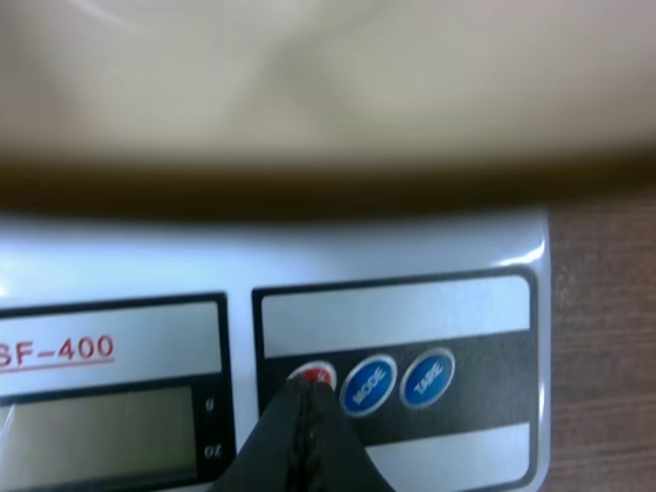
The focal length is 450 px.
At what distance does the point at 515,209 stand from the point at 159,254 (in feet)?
0.27

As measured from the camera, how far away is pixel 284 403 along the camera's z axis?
7.9cm

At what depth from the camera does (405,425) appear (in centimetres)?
10.3

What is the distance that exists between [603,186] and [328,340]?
0.10 metres

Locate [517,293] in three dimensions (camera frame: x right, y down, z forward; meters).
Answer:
(0.045, 0.011, 0.107)

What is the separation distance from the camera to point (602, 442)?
0.440 ft

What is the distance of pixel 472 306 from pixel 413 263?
0.060ft

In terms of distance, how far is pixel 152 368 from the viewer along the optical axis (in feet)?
0.29

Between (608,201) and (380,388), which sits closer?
(380,388)

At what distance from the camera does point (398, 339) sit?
0.10 metres

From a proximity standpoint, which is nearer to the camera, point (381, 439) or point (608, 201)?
point (381, 439)

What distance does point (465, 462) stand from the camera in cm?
10.7

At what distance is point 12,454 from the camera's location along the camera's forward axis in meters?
0.08

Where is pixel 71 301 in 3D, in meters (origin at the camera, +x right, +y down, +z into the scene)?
(-0.050, 0.011, 0.084)

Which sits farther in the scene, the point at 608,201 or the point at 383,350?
the point at 608,201

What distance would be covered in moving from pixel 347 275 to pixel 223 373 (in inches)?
1.32

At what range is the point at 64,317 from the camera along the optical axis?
0.277 feet

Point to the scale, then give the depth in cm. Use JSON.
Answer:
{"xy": [420, 260], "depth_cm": 10.1}
